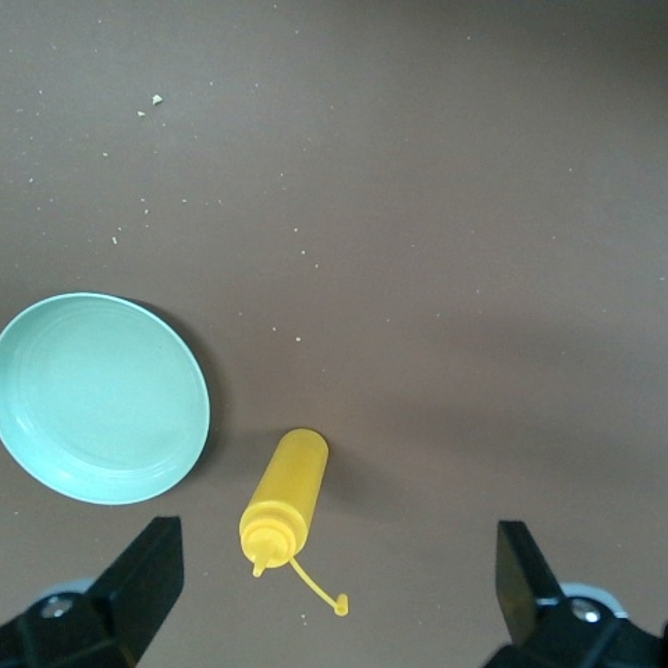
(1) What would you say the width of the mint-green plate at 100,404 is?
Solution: 19.6 cm
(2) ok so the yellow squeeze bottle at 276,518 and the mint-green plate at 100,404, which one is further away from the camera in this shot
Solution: the mint-green plate
